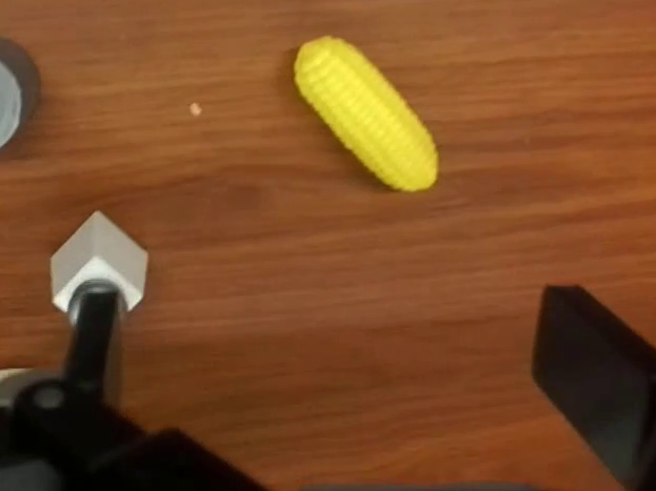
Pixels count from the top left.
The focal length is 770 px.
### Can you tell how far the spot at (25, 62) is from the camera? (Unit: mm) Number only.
319

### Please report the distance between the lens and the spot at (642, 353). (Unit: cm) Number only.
14.1

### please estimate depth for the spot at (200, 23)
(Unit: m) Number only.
0.350

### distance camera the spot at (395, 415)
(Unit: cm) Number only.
44.3

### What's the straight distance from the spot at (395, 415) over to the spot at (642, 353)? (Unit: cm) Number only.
31.2

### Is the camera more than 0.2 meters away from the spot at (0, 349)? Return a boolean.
True

